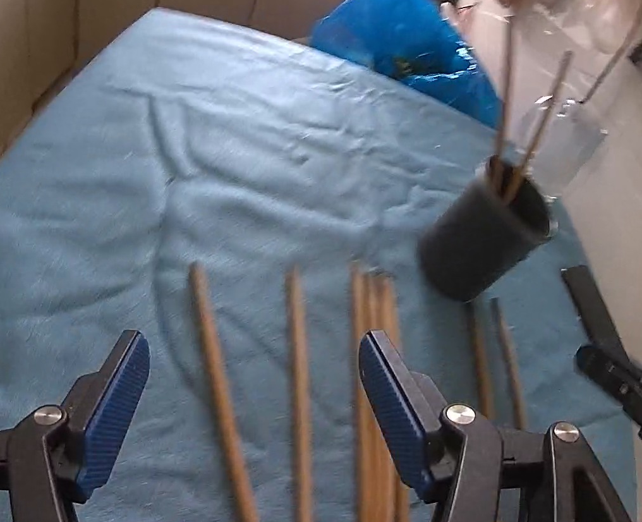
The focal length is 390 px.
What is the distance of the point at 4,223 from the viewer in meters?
0.191

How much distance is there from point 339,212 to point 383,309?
0.300 feet

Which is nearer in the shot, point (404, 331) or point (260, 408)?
point (260, 408)

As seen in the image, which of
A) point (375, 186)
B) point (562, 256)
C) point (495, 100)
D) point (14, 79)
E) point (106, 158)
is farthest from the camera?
point (14, 79)

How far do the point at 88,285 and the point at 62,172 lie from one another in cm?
9.9

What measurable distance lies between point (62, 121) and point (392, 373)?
317 mm

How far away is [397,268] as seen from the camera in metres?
0.313

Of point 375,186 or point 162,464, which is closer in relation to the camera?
point 162,464

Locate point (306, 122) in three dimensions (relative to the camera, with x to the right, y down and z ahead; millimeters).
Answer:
(-13, -142, 382)

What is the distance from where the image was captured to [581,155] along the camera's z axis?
45.9 cm

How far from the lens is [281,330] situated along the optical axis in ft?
0.788

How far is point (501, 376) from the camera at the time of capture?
0.966 feet

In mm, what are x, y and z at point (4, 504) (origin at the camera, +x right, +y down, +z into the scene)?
(-145, 126, 113)

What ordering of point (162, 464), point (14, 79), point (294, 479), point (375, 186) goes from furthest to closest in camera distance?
point (14, 79) → point (375, 186) → point (294, 479) → point (162, 464)

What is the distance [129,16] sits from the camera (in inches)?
45.48

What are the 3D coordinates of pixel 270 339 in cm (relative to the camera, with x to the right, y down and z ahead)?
(-3.0, 4.8, 23.4)

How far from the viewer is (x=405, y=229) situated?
345mm

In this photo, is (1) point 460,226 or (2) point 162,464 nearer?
(2) point 162,464

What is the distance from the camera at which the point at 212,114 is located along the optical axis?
0.333 metres

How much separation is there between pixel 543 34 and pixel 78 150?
1032 mm

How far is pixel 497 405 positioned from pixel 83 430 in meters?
0.297

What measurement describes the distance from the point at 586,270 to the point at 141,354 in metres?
0.549

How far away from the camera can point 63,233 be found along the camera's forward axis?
209 mm
